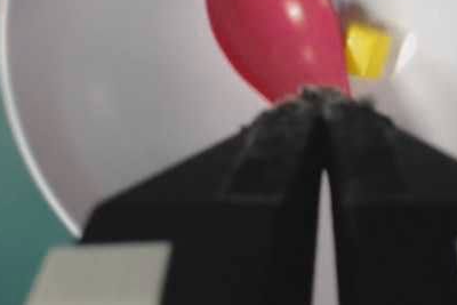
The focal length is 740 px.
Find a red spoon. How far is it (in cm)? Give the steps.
Position in the image: (275, 26)
Endpoints: (212, 27), (334, 11)
Span in the image = sqrt((334 - 212)**2 + (27 - 11)**2) = 123 px
Physical span ~ 4.1 cm
Distance from the camera = focal length * physical span / span in the image = 740 * 4.1 / 123 = 24.7 cm
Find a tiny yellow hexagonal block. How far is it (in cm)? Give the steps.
Position in the image: (367, 43)
Endpoints: (357, 75), (372, 26)
Span in the image = sqrt((372 - 357)**2 + (75 - 26)**2) = 51 px
Physical span ~ 1.7 cm
Distance from the camera = focal length * physical span / span in the image = 740 * 1.7 / 51 = 24.7 cm
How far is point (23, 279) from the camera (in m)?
0.300
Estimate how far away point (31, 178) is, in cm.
29.1
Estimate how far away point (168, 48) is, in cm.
25.0
